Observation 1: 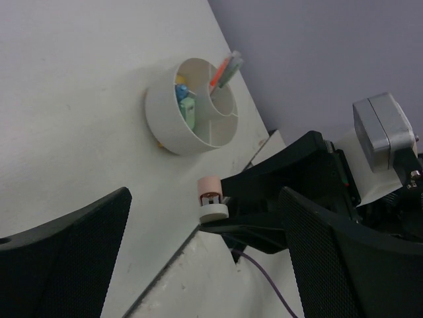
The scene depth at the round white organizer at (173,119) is 0.368 m.
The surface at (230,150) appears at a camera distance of 0.584 m.
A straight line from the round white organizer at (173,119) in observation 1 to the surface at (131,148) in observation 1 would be 0.085 m long.
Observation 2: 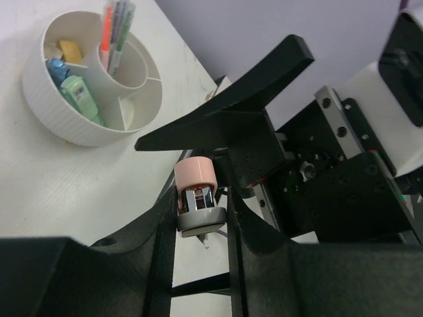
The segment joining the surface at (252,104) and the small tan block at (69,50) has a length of 0.277 m.
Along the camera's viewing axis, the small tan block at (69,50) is 0.320 m out.
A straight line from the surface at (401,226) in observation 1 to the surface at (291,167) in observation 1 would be 0.114 m long.
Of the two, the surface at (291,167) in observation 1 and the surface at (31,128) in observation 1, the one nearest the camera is the surface at (291,167) in observation 1.
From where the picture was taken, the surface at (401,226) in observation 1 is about 0.230 m away.
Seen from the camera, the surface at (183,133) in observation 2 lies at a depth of 0.175 m.
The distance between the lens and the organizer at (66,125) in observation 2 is 0.282 m.
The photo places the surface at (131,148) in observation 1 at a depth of 0.395 m.
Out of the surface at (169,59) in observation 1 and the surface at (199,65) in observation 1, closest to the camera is the surface at (199,65) in observation 1.
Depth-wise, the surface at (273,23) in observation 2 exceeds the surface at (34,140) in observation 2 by 0.231 m.
